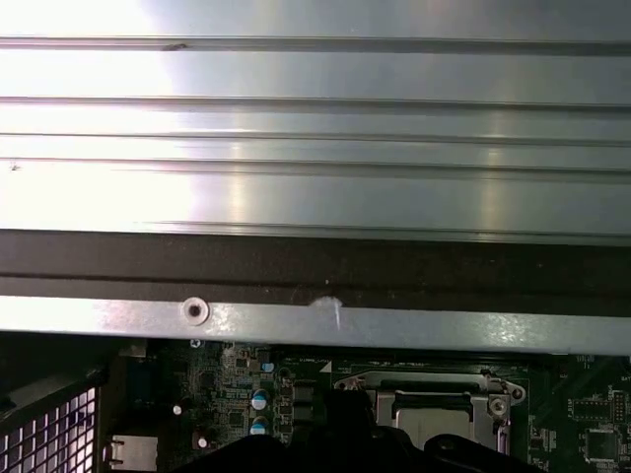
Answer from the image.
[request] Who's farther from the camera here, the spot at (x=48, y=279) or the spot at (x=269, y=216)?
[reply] the spot at (x=269, y=216)
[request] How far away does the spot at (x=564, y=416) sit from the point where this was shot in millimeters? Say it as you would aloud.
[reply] two hundred nine millimetres
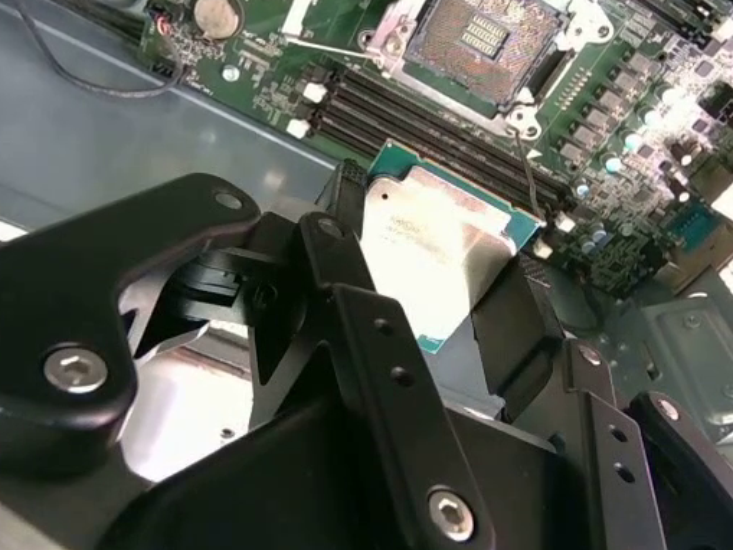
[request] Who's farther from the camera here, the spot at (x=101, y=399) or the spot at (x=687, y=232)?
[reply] the spot at (x=687, y=232)
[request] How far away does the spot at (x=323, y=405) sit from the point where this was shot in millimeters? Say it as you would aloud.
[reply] eighty-one millimetres
